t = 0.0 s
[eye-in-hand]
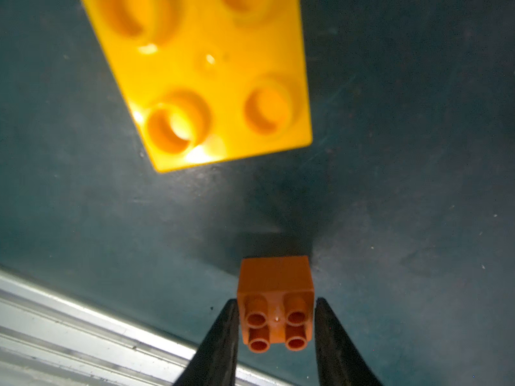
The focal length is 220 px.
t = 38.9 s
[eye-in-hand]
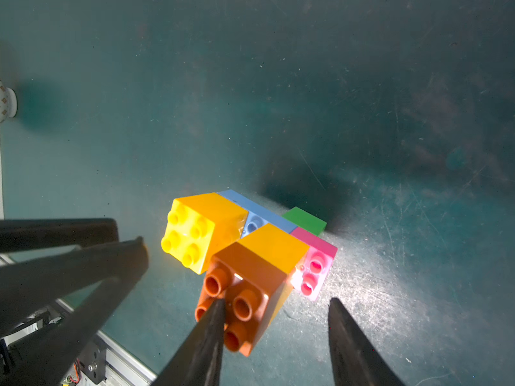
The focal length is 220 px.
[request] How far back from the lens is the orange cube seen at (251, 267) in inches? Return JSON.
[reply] {"answer_in": 3.6}
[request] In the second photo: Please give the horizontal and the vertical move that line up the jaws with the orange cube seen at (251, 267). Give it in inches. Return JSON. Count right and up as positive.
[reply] {"right_in": -0.3, "up_in": 0.8}
